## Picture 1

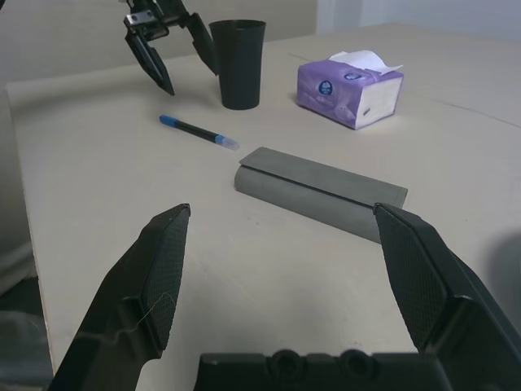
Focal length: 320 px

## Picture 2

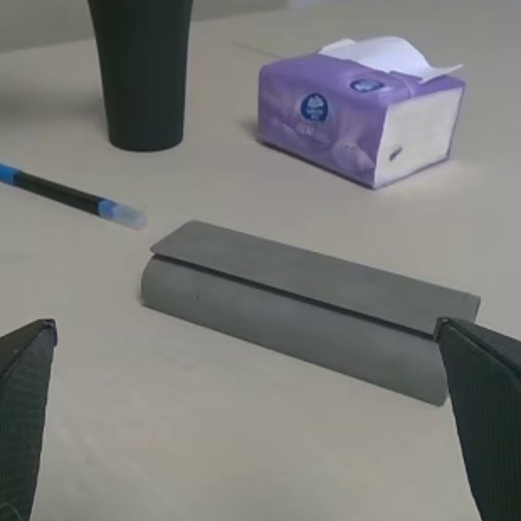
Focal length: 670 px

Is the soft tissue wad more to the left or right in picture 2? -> right
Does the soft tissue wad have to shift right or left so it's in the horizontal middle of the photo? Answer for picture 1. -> left
